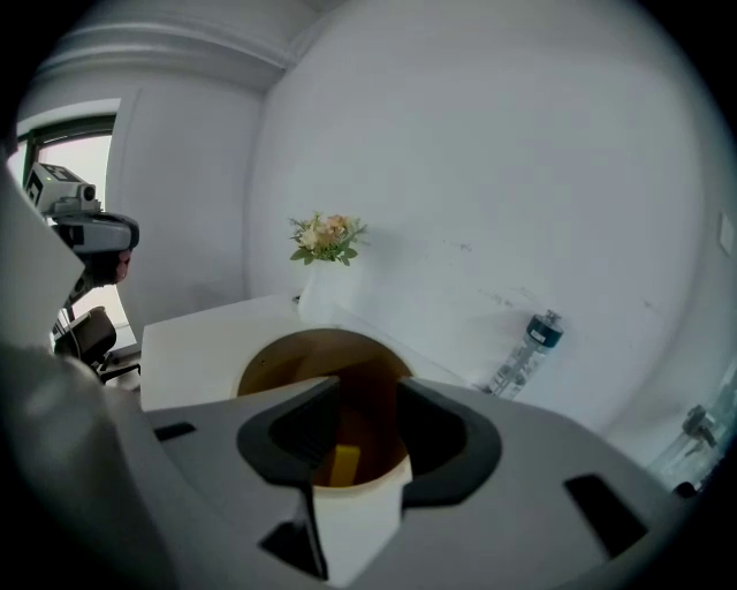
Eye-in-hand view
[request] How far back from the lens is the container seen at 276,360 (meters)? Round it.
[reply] About 0.18 meters
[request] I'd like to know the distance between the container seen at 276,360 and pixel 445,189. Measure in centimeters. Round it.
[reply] About 45 centimeters
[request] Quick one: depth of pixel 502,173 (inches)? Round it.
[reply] About 10 inches
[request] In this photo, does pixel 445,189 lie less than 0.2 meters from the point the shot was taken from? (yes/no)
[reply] No
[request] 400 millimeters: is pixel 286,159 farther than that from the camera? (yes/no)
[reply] Yes
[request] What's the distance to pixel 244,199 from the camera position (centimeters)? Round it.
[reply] About 106 centimeters
